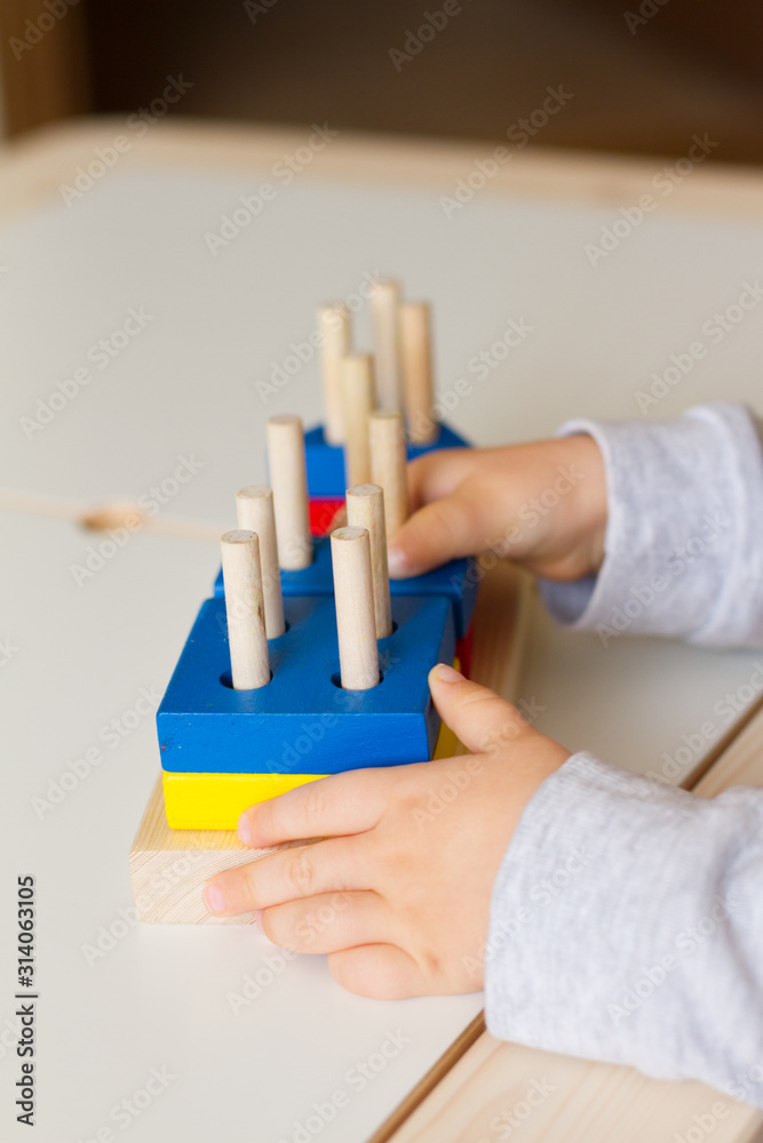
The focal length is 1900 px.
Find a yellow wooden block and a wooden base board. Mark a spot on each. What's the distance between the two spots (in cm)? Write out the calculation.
Yellow wooden block: at (221, 797), depth ≈ 46.9 cm
Wooden base board: at (215, 852), depth ≈ 46.6 cm
Gap in the image plane ≈ 1.3 cm
Depth gap = 46.9 - 46.6 = 0.3 cm
Distance = √(gap in the image plane² + depth gap²) = √(1.3² + 0.3²) = 1.3 cm
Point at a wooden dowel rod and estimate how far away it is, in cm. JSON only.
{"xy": [355, 608], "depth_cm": 46.3}
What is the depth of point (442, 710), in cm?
47.1
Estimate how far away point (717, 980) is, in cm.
41.8
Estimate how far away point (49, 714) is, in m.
0.547
